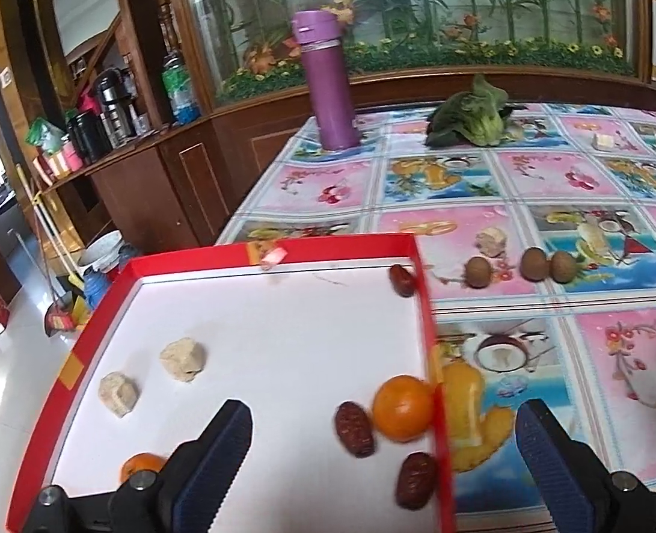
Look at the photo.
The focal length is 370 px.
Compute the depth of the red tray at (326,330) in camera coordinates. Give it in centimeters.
25 cm
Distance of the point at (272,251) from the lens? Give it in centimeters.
29 cm
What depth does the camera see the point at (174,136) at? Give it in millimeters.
1323 mm
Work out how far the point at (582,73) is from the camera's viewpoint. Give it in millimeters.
1032 mm
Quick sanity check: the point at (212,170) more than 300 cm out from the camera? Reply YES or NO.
NO
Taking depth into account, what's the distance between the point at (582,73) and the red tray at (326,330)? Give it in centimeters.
148 cm
